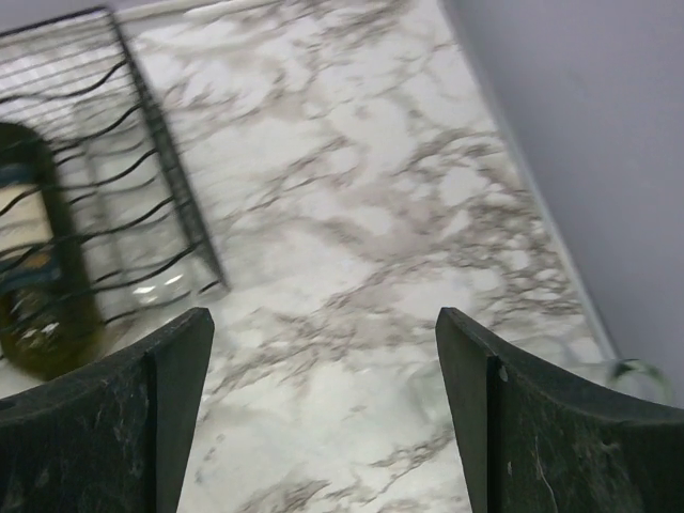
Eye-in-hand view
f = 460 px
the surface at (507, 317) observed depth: 46cm.
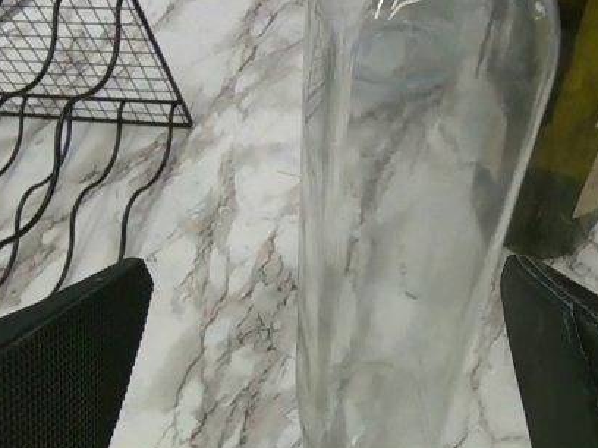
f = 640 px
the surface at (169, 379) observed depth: 39cm.
